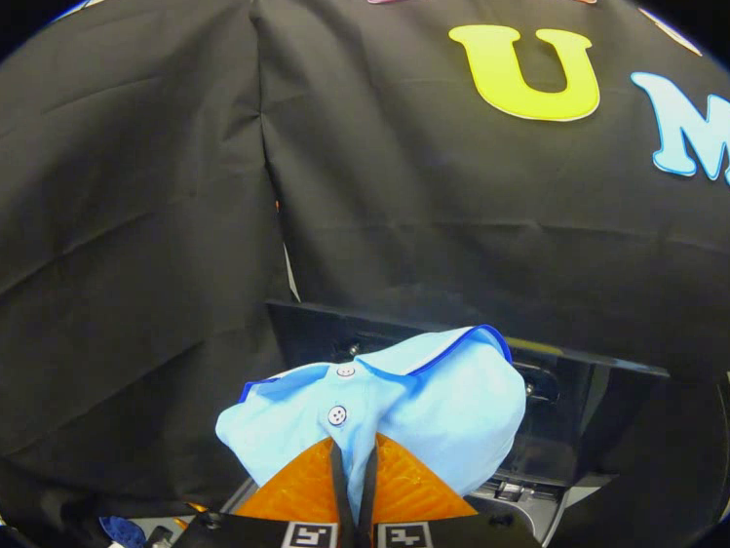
> Looking at this photo, what's the depth of pixel (578, 245)? Roughly is fine.
0.60 metres
> Checking: how far is the washing machine at (588, 415) from my camera right now? Roughly is fine.
0.18 metres
> distance camera pixel (134, 435)
Roughly is fine.
0.54 metres
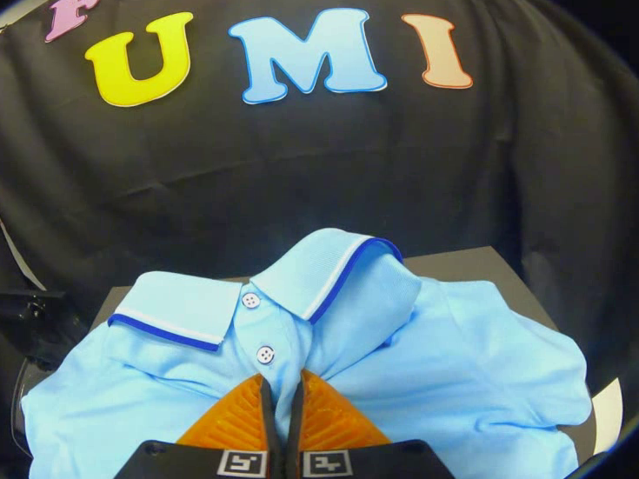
> Looking at this photo, what's the depth of pixel (49, 285)? Roughly is fine.
0.63 metres
> Checking: how far is pixel (172, 143) from my camera right now? Roughly is fine.
0.64 metres
> distance camera pixel (268, 189)
Roughly is fine.
0.75 metres
